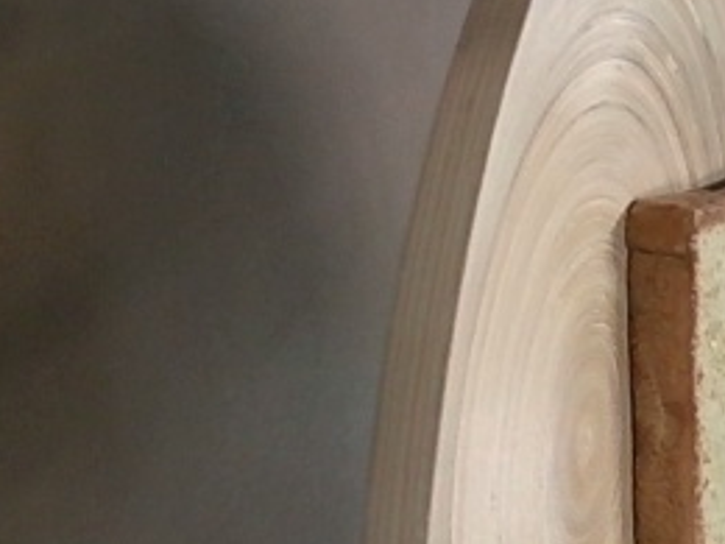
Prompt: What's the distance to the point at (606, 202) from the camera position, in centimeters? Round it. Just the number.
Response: 25

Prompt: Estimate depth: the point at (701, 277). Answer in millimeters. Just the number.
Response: 258

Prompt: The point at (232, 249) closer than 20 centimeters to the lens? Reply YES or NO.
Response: NO

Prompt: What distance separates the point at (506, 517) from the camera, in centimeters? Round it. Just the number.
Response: 21

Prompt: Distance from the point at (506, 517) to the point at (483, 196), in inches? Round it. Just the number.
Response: 4

